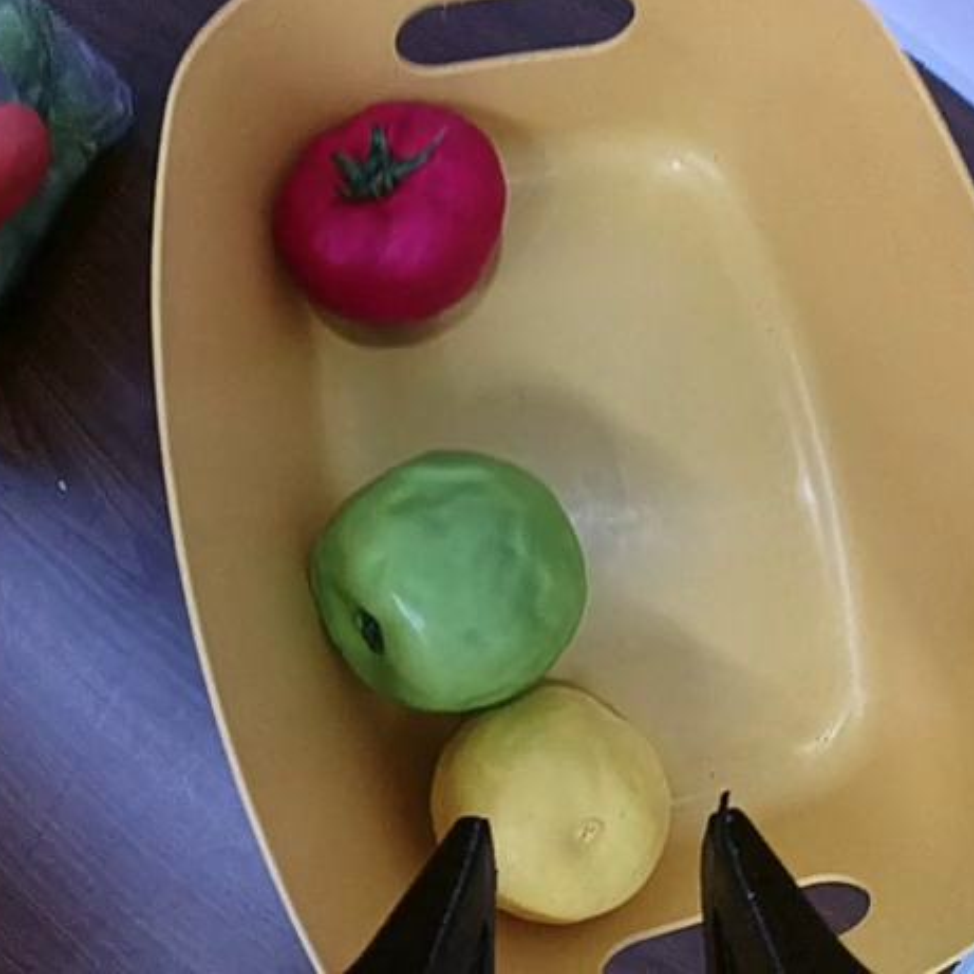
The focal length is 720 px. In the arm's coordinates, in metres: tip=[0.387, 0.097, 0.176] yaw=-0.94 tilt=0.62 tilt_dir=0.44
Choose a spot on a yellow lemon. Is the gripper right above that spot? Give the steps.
Yellow lemon: at (567, 782)
Going straight down, the gripper lands at: (553, 728)
Offset right in the image ≈ 0.003 m
Offset up in the image ≈ -0.015 m
Image right, in the arm's axes = (cos(yaw), sin(yaw)) = (cos(-0.94), sin(-0.94)) = (0.590, -0.808)
Image up, in the arm's axes = (-sin(yaw), cos(yaw)) = (0.808, 0.590)
Move = offset right × image right + offset up × image up = 0.003 × (0.590, -0.808) + (-0.015) × (0.808, 0.590) = (-0.010, -0.011) m
Target = tip + move = (0.387, 0.097) + (-0.010, -0.011) = (0.377, 0.086) m
Length of the move = √((-0.010)² + (-0.011)²) = 0.015 m
Lined up (within 0.02 m)? 0.015 < 0.02, so yes
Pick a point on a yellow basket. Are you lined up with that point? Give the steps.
Yellow basket: at (744, 334)
Going straight down, the gripper lands at: (553, 728)
Offset right in the image ≈ 0.080 m
Offset up in the image ≈ 0.137 m
Image right, in the arm's axes = (cos(yaw), sin(yaw)) = (cos(-0.94), sin(-0.94)) = (0.590, -0.808)
Image up, in the arm's axes = (-sin(yaw), cos(yaw)) = (0.808, 0.590)
Move = offset right × image right + offset up × image up = 0.080 × (0.590, -0.808) + 0.137 × (0.808, 0.590) = (0.158, 0.016) m
Target = tip + move = (0.387, 0.097) + (0.158, 0.016) = (0.545, 0.113) m
Length of the move = √(0.158² + 0.016²) = 0.159 m
Lined up (within 0.02 m)? 0.159 ≥ 0.02, so no
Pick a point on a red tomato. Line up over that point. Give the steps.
Red tomato: at (389, 214)
Going straight down, the gripper lands at: (553, 728)
Offset right in the image ≈ -0.050 m
Offset up in the image ≈ 0.149 m
Image right, in the arm's axes = (cos(yaw), sin(yaw)) = (cos(-0.94), sin(-0.94)) = (0.590, -0.808)
Image up, in the arm's axes = (-sin(yaw), cos(yaw)) = (0.808, 0.590)
Move = offset right × image right + offset up × image up = -0.050 × (0.590, -0.808) + 0.149 × (0.808, 0.590) = (0.091, 0.128) m
Target = tip + move = (0.387, 0.097) + (0.091, 0.128) = (0.478, 0.225) m
Length of the move = √(0.091² + 0.128²) = 0.157 m
Lined up to begin with (within 0.02 m)? 0.157 ≥ 0.02, so no
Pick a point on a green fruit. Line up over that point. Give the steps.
Green fruit: at (448, 582)
Going straight down, the gripper lands at: (553, 728)
Offset right in the image ≈ -0.027 m
Offset up in the image ≈ 0.041 m
Image right, in the arm's axes = (cos(yaw), sin(yaw)) = (cos(-0.94), sin(-0.94)) = (0.590, -0.808)
Image up, in the arm's axes = (-sin(yaw), cos(yaw)) = (0.808, 0.590)
Move = offset right × image right + offset up × image up = -0.027 × (0.590, -0.808) + 0.041 × (0.808, 0.590) = (0.017, 0.046) m
Target = tip + move = (0.387, 0.097) + (0.017, 0.046) = (0.404, 0.143) m
Length of the move = √(0.017² + 0.046²) = 0.049 m
Lined up to begin with (within 0.02 m)? 0.049 ≥ 0.02, so no
